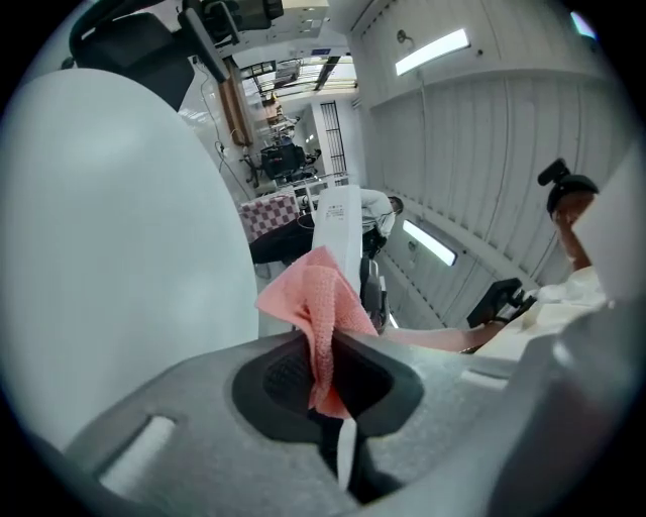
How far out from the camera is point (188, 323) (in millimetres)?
152

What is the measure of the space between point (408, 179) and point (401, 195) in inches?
16.38

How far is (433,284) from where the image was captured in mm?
2559

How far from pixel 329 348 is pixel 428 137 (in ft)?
9.61

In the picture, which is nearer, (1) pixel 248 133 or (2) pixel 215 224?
(2) pixel 215 224

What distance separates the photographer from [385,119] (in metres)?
2.43

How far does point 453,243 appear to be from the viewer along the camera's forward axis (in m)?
1.91

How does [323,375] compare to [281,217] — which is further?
[281,217]

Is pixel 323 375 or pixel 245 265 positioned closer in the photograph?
pixel 323 375

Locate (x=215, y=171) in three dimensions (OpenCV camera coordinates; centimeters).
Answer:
(-25.0, -19.3, 28.8)

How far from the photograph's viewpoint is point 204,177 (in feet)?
0.81

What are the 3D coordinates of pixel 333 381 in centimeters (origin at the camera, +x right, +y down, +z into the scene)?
(0.8, 8.8, 8.7)

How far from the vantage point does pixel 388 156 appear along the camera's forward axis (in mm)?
2876

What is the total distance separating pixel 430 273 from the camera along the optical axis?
2.61 meters

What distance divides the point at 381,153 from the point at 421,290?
10.715 ft

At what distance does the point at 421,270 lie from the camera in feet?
9.46

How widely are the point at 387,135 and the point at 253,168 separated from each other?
110.20 inches

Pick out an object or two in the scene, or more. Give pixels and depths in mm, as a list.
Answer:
- pink cloth [319, 300]: 95 mm
